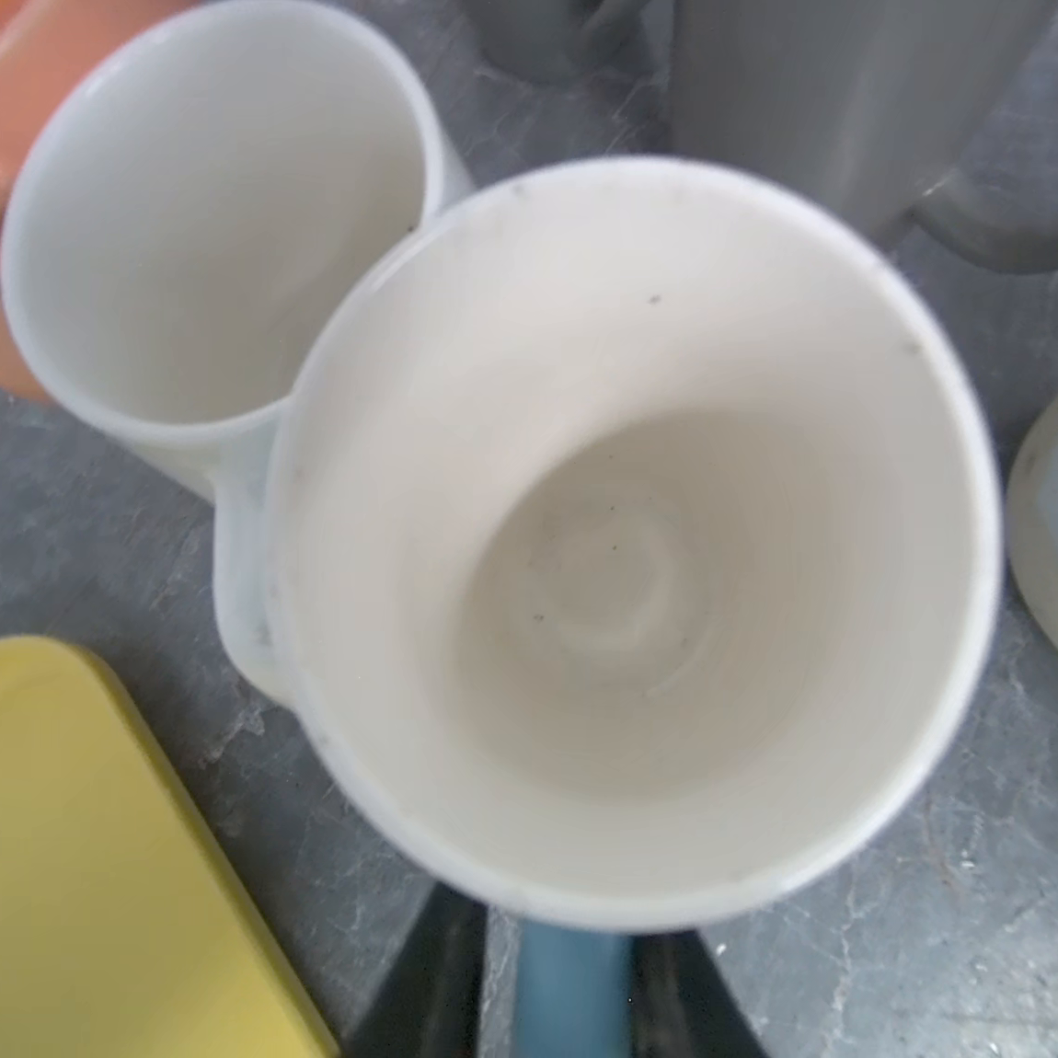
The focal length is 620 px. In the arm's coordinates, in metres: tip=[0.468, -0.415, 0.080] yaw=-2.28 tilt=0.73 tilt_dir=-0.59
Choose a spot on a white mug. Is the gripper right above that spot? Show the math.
White mug: at (245, 155)
Where the gripper would land: (549, 873)
Error right in the image ≈ -0.061 m
Error up in the image ≈ 0.127 m
Image right, in the arm's axes = (cos(yaw), sin(yaw)) = (cos(-2.28), sin(-2.28)) = (-0.651, -0.759)
Image up, in the arm's axes = (-sin(yaw), cos(yaw)) = (0.759, -0.651)
Move = error right * image right + error up * image up = -0.061 * (-0.651, -0.759) + 0.127 * (0.759, -0.651) = (0.136, -0.036) m
New position = tip + move = (0.468, -0.415) + (0.136, -0.036) = (0.604, -0.451) m
Distance to move = sqrt(0.136^2 + (-0.036)^2) = 0.141 m
Lined up (within 0.02 m)? 0.141 >= 0.02, so no
